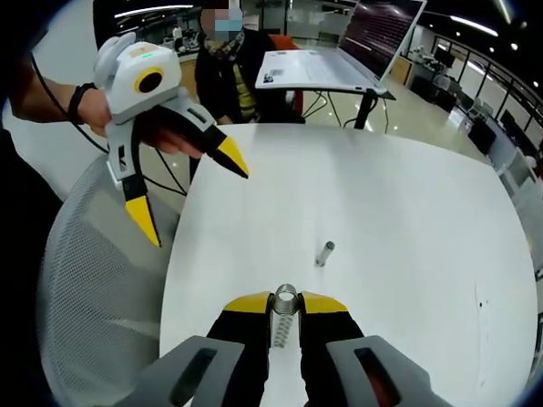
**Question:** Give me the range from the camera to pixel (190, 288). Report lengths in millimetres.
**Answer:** roughly 235 mm

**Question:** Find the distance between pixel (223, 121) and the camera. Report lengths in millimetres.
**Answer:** roughly 925 mm

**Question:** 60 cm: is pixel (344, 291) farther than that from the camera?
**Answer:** no

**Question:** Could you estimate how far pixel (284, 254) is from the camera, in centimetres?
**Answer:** roughly 26.4 cm

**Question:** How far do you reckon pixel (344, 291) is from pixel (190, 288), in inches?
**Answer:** roughly 8.4 in

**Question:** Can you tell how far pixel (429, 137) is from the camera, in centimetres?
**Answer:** roughly 186.3 cm

